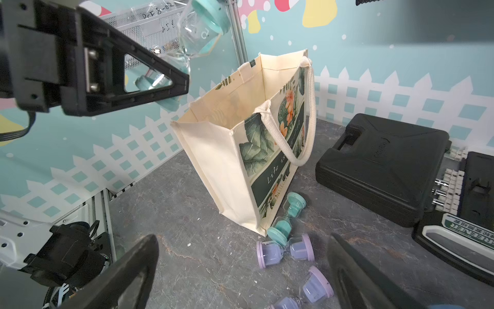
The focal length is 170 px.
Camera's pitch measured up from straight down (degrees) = 50°
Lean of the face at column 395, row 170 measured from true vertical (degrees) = 90°
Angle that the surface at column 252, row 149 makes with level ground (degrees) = 87°
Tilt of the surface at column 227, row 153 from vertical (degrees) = 5°
